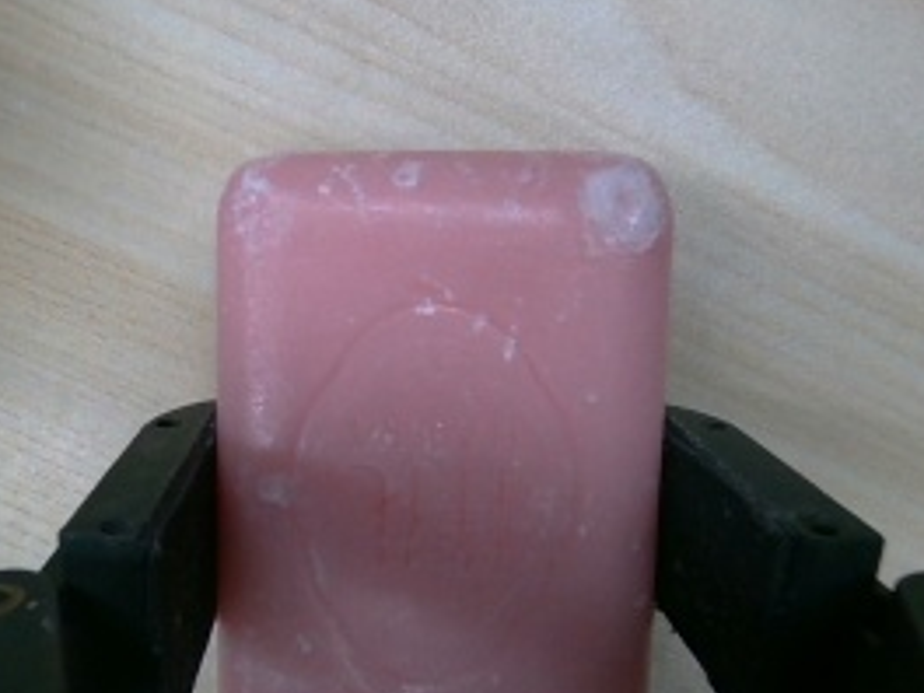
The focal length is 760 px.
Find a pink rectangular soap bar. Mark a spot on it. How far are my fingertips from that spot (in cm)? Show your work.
Where the fingertips would meet: pixel (426, 453), depth ~ 11.2 cm
Pink rectangular soap bar: pixel (442, 278), depth ~ 7.8 cm
Forward = object depth - fingertip depth = 7.8 - 11.2 = -3.4 cm
Right of the fingertips ~ -0.1 cm
Down from the fingertips ~ -2.0 cm
Straight-line distance = sqrt(forward**2 + right**2 + down**2) = sqrt((-3.4)**2 + (-0.1)**2 + (-2.0)**2) = 3.9 cm
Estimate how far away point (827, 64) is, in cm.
10.4
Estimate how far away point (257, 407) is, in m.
0.081
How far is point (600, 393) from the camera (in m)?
0.079
